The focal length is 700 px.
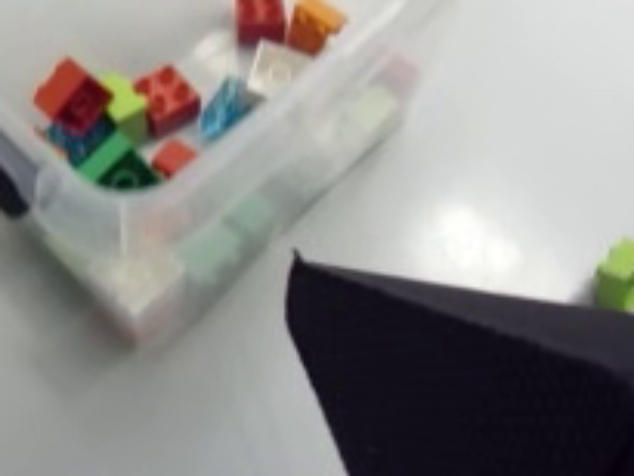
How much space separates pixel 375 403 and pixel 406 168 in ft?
1.107

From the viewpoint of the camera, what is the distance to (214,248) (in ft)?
1.030

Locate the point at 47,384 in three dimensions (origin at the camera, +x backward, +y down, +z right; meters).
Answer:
(-0.320, 0.075, -0.126)

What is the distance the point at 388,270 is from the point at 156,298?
13.6 centimetres

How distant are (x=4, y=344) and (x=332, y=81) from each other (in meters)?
0.219

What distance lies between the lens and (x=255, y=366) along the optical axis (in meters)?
0.345

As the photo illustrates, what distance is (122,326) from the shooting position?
0.321 meters

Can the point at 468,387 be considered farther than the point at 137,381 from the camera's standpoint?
No

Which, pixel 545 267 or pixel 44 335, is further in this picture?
pixel 545 267

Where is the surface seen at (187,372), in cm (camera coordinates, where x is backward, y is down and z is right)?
(-33.8, 6.7, -6.0)

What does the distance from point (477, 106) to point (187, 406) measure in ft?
0.869

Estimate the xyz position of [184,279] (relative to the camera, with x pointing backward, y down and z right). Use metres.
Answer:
(-0.314, 0.019, -0.059)

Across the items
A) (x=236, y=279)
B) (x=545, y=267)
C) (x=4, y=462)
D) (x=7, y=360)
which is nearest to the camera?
(x=4, y=462)

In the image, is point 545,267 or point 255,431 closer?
point 255,431

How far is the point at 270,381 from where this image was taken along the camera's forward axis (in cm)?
34.4

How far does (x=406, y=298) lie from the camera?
0.085 metres

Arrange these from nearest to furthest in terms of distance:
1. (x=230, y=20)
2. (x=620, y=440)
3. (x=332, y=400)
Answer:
(x=620, y=440), (x=332, y=400), (x=230, y=20)

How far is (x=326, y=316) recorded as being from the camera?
0.343ft

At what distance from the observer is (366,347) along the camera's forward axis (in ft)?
0.308

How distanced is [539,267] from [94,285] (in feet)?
0.822

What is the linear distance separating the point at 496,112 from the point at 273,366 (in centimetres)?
22.5

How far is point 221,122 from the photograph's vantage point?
387 millimetres

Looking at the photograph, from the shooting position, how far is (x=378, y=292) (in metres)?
0.091
